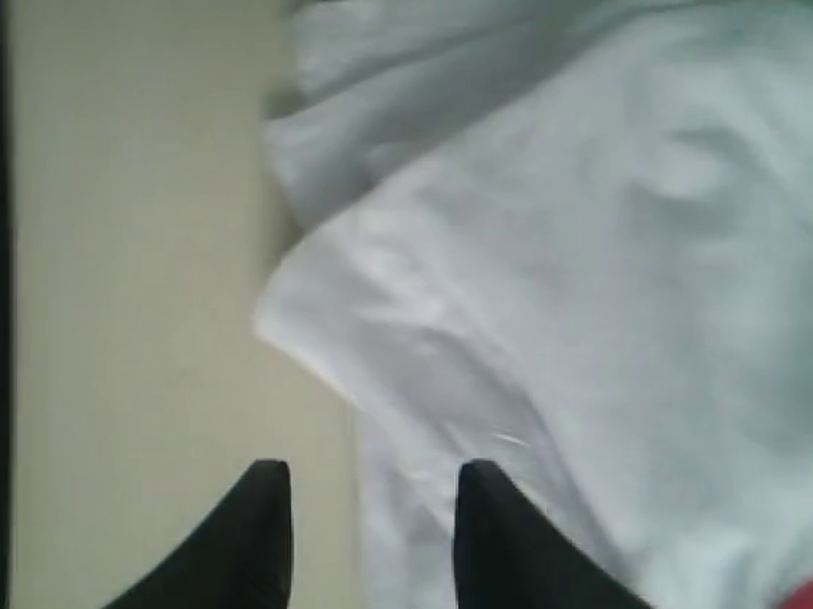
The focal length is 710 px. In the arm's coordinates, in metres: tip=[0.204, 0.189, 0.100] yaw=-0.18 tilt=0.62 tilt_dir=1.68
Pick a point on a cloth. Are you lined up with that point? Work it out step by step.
Cloth: pixel (572, 292)
Going straight down, the gripper lands at: (438, 502)
Error right in the image ≈ 0.045 m
Error up in the image ≈ 0.067 m
Image right, in the arm's axes = (cos(yaw), sin(yaw)) = (cos(-0.18), sin(-0.18)) = (0.984, -0.179)
Image up, in the arm's axes = (-sin(yaw), cos(yaw)) = (0.179, 0.984)
Move = error right * image right + error up * image up = 0.045 * (0.984, -0.179) + 0.067 * (0.179, 0.984) = (0.056, 0.058) m
Target = tip + move = (0.204, 0.189) + (0.056, 0.058) = (0.260, 0.247) m
Distance to move = sqrt(0.056^2 + 0.058^2) = 0.081 m
Lined up (within 0.02 m)? 0.081 >= 0.02, so no
